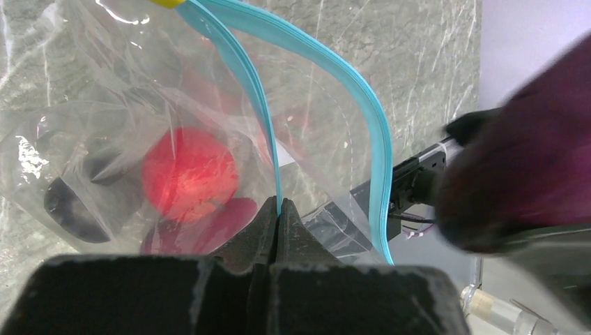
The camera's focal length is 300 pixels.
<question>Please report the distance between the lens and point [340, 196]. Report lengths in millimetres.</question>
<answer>Approx. 436 mm</answer>
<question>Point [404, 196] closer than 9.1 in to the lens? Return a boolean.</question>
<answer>False</answer>
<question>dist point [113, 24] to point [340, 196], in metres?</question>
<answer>Approx. 0.328 m</answer>
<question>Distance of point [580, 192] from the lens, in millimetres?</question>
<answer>Approx. 77 mm</answer>
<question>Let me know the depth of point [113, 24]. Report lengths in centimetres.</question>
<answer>Approx. 24.6 cm</answer>
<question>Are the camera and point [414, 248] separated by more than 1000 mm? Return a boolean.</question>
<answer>False</answer>
